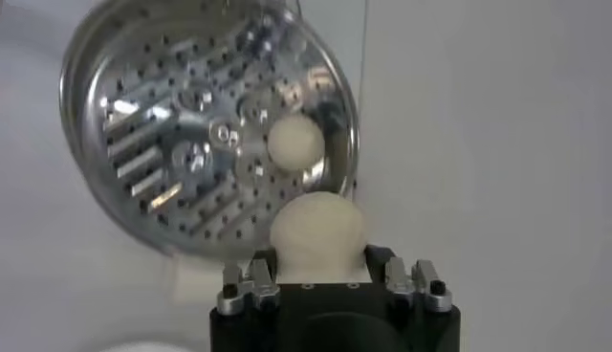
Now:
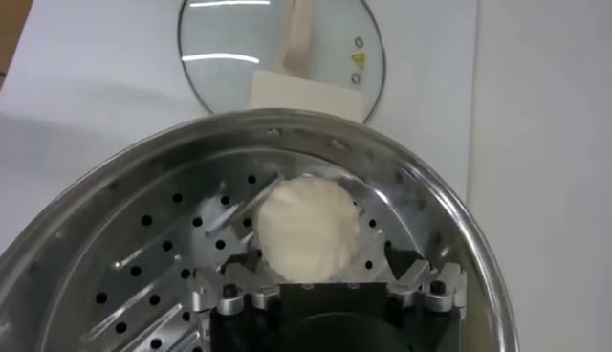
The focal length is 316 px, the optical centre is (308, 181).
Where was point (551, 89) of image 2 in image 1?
[416, 59]
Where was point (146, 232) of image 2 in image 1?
[147, 55]
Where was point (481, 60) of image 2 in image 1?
[368, 32]
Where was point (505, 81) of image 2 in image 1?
[385, 48]
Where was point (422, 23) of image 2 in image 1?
[327, 0]
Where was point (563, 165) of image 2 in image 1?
[423, 109]
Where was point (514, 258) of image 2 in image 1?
[390, 163]
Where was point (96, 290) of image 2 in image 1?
[116, 79]
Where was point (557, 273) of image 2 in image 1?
[419, 177]
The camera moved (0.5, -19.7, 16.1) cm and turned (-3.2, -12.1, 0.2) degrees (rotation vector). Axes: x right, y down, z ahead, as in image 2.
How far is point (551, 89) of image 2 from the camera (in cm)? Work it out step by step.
Same point in image 1: (416, 59)
Lens distortion: small
Without the rotation = (416, 59) rotated by (3.2, 12.1, -0.2) degrees = (501, 23)
Parallax in y = 23 - 89 = -66 px
Pixels from centre = 23 - 181 = -158 px
Depth = (focal length * move down - pixels from centre * move ahead) / parallax = (316 * (-19.7) - (-158) * 16.1) / (-66) = (-6225.2 - (-2543.8)) / (-66) = -3681.4 / (-66) = 55.8 cm
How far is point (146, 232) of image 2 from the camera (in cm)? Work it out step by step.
Same point in image 1: (147, 55)
Lens distortion: small
Without the rotation = (147, 55) rotated by (3.2, 12.1, -0.2) degrees = (221, 45)
Parallax in y = 45 - 232 = -187 px
Pixels from centre = 45 - 181 = -136 px
Depth = (focal length * move down - pixels from centre * move ahead) / parallax = (316 * (-19.7) - (-136) * 16.1) / (-187) = (-6225.2 - (-2189.6)) / (-187) = -4035.6 / (-187) = 21.6 cm
